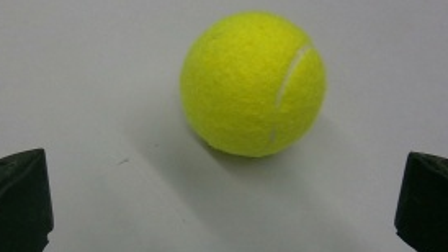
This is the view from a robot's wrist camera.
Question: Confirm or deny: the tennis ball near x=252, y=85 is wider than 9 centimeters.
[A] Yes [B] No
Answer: [B]

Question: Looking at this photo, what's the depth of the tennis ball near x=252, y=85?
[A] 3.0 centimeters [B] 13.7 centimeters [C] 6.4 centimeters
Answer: [B]

